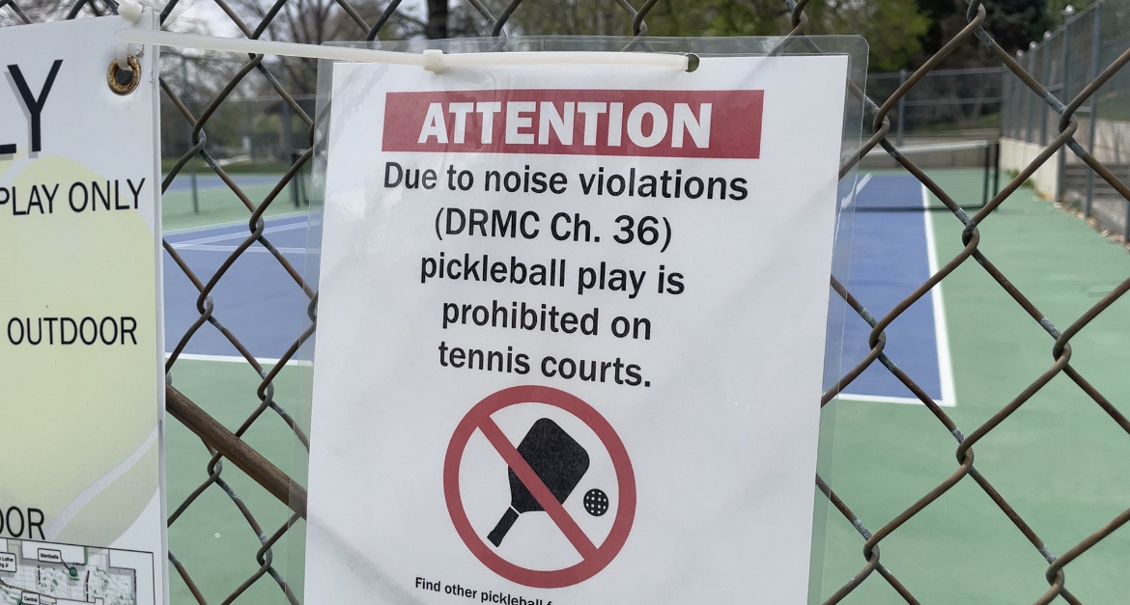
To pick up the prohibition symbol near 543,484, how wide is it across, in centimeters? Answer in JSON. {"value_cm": 7.5}
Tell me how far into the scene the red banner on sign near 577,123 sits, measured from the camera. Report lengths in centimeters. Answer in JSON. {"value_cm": 45.0}
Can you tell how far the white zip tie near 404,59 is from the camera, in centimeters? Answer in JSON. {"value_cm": 45.7}
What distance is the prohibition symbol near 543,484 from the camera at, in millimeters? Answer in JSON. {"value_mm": 451}
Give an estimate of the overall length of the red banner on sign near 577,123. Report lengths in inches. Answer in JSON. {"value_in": 5.9}
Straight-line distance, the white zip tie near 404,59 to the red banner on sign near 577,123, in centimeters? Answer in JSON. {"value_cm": 7.6}
